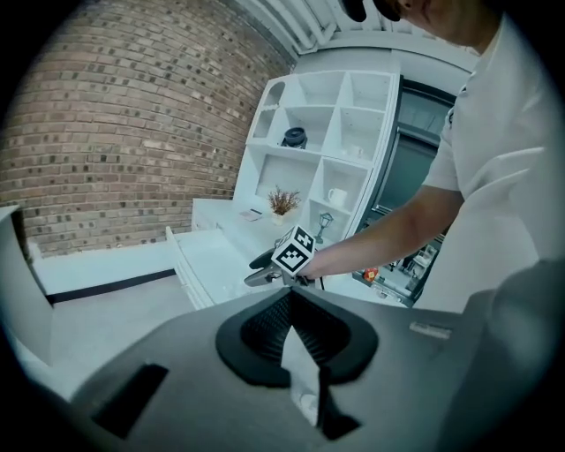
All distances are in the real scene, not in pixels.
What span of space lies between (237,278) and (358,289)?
43.50 inches

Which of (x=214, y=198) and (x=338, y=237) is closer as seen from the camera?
(x=338, y=237)

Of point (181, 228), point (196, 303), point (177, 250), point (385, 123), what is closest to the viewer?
point (196, 303)

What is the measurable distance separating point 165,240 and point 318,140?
151.0 centimetres

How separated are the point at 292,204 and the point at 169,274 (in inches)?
50.73

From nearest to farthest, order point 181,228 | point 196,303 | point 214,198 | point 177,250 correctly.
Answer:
point 196,303, point 177,250, point 181,228, point 214,198

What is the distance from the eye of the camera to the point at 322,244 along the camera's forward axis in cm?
80.0

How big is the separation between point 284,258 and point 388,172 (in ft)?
4.157

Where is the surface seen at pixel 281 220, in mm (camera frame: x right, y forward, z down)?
(-24, 888, -28)

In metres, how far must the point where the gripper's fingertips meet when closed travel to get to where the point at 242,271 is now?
0.526

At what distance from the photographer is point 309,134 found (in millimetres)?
967

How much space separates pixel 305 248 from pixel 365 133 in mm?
982

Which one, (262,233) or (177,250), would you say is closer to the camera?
(177,250)

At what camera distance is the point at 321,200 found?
0.760 m

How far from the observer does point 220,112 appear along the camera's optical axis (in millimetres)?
826

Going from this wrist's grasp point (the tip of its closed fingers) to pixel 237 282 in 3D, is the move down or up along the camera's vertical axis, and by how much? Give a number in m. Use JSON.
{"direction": "down", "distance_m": 0.183}

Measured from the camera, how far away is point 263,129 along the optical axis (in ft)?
3.349

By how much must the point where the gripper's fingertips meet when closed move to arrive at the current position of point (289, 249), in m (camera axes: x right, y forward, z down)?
(0.001, 0.159, -0.002)

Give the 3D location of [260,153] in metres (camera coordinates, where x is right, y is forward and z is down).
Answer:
(-0.230, 1.183, -0.686)

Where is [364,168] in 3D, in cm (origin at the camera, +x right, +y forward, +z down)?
(40.1, 58.8, -28.4)

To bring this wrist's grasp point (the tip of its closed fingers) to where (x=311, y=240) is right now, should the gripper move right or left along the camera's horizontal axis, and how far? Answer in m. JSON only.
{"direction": "right", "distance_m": 0.054}

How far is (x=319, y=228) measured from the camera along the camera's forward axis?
86.9 cm

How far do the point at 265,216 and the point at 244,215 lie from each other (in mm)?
177

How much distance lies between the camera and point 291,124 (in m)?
0.934

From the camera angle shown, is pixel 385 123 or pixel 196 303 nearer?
pixel 196 303

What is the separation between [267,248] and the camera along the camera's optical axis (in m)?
0.608

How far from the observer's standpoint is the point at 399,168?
952 mm
